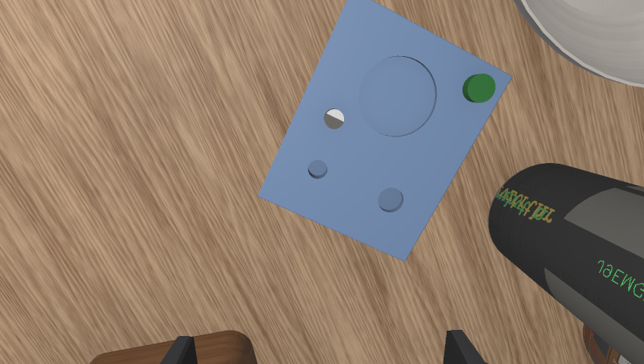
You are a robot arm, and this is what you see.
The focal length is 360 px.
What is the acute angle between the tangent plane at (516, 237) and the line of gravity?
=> 0°
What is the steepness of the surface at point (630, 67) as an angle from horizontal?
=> 48°
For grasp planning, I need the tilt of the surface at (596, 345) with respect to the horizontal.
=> 75°
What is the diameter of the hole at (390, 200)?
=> 15 mm
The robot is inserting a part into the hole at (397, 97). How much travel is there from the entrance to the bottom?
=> 3 mm
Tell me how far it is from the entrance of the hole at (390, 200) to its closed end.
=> 5 mm
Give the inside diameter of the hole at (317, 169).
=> 11 mm
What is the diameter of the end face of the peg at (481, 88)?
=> 15 mm
